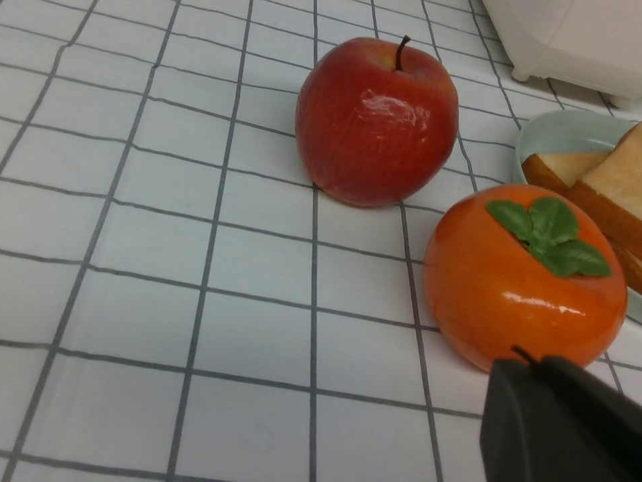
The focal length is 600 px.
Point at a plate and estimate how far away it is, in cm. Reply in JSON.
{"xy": [559, 131], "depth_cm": 40.1}
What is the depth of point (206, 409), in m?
0.210
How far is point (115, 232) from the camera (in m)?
0.253
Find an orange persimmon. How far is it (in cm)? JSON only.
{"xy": [521, 282], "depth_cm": 21.9}
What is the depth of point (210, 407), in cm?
21.1
